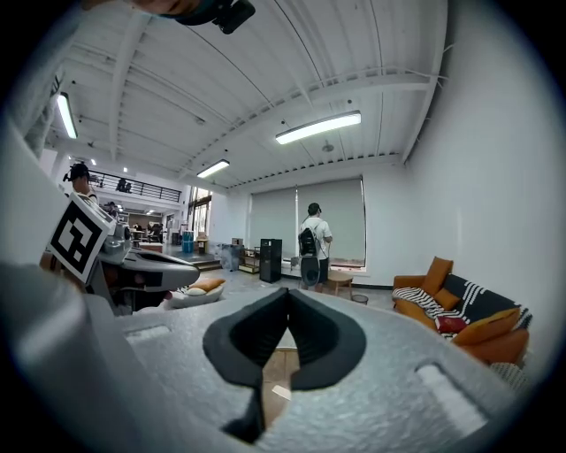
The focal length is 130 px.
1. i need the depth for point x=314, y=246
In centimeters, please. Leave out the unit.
186.1
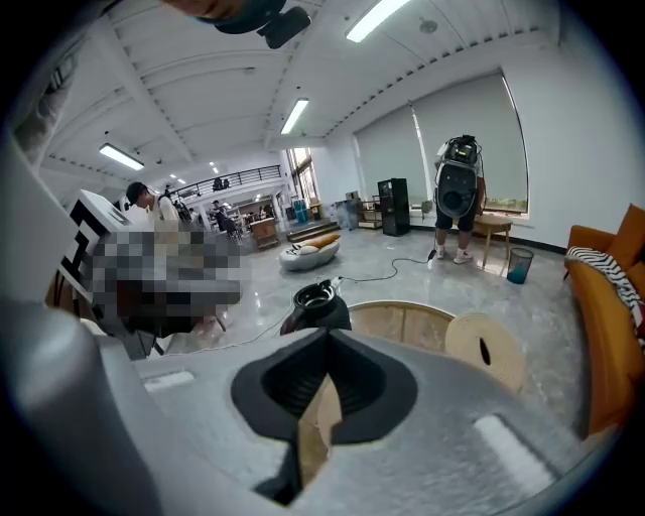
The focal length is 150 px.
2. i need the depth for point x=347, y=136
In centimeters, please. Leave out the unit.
348.7
